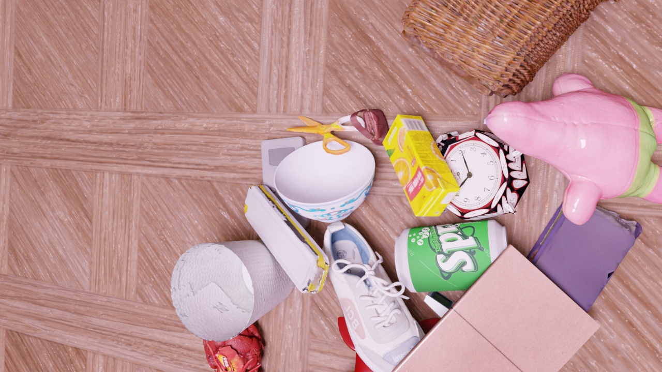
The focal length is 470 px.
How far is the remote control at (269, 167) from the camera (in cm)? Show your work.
Opposite edges: (298, 136), (303, 227)
Actual span parallel to the image plane ≈ 14.5 cm
Span in the image = √((303 − 298)² + (227 − 136)²) = 91 px
Distance = focal length × actual span ÷ span in the image = 470 × 14.5 ÷ 91 = 74.9 cm
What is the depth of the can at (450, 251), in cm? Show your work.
Opposite edges: (394, 256), (507, 245)
Actual span parallel to the image plane ≈ 15.0 cm
Span in the image = √((507 − 394)² + (256 − 245)²) = 114 px
Distance = focal length × actual span ÷ span in the image = 470 × 15.0 ÷ 114 = 61.8 cm
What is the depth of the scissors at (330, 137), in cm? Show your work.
Opposite edges: (286, 130), (358, 130)
Actual span parallel to the image plane ≈ 10.8 cm
Span in the image = 358 − 286 = 72 px
Distance = focal length × actual span ÷ span in the image = 470 × 10.8 ÷ 72 = 70.5 cm
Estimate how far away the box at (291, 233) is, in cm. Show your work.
Opposite edges: (249, 188), (322, 286)
Actual span parallel to the image plane ≈ 17.9 cm
Span in the image = √((322 − 249)² + (286 − 188)²) = 122 px
Distance = focal length × actual span ÷ span in the image = 470 × 17.9 ÷ 122 = 69.0 cm
